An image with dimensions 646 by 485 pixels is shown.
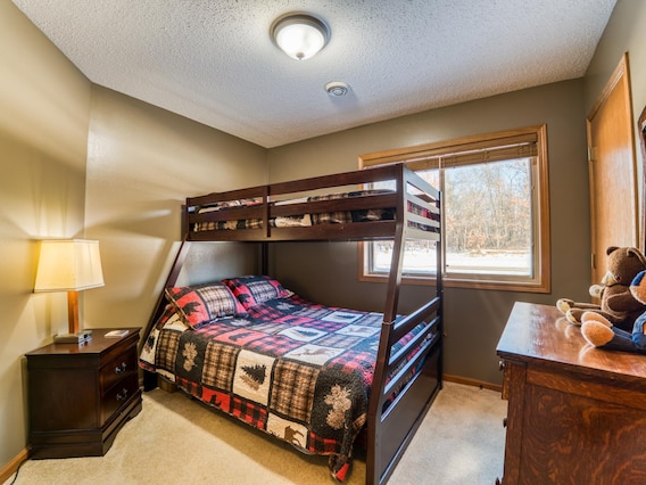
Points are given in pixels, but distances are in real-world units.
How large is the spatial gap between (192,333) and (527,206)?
2860mm

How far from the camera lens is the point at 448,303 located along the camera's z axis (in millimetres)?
2630

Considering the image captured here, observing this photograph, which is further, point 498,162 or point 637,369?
point 498,162

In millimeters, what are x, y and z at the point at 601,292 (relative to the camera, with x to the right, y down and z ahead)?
(1065, 190, 1132)

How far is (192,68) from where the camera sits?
207 cm

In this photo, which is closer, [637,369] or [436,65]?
[637,369]

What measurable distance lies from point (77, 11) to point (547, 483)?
2.82 m

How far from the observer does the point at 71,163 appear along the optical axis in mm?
2006

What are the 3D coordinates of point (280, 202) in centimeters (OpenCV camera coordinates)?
(-31, -29, 210)

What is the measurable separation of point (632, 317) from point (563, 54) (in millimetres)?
1890

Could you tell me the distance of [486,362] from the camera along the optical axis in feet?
8.13

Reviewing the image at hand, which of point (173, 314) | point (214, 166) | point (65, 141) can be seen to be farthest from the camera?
point (214, 166)

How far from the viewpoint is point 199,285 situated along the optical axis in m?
2.78

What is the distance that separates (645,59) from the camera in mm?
1270

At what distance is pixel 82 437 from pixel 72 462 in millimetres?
117

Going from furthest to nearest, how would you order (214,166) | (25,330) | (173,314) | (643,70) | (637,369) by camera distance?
(214,166) > (173,314) > (25,330) > (643,70) > (637,369)

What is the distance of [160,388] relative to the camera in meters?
2.43

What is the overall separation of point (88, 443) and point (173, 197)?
1.94 metres

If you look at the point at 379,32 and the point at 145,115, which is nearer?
the point at 379,32

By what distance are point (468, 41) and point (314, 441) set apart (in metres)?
2.48

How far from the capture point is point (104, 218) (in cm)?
225

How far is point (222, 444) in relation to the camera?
5.82ft

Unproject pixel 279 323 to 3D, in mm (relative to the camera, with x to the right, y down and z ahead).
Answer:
(-378, 694, 2463)
